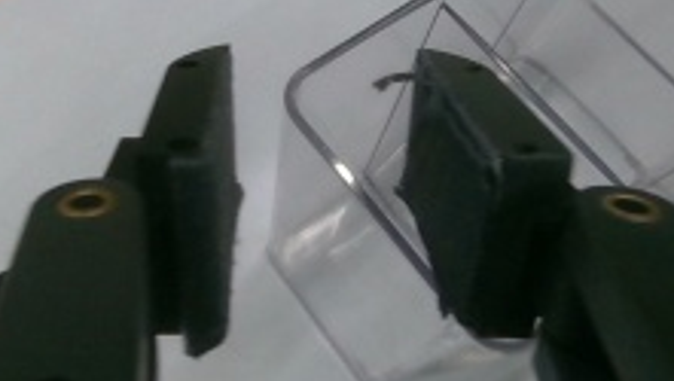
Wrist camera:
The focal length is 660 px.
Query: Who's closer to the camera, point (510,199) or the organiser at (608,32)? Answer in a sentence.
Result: Between point (510,199) and the organiser at (608,32), the lens is nearest to point (510,199).
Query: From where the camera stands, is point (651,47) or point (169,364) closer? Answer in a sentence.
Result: Measured from the camera, the closer of point (651,47) and point (169,364) is point (169,364).
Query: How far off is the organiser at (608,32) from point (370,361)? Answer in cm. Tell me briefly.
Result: Straight-line distance, point (370,361) to the organiser at (608,32): 16 centimetres.
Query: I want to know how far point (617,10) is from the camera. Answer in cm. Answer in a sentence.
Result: Measured from the camera, point (617,10) is 27 centimetres away.
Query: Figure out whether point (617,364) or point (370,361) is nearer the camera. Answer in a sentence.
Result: When point (370,361) and point (617,364) are compared by distance to the camera, the closer is point (617,364).
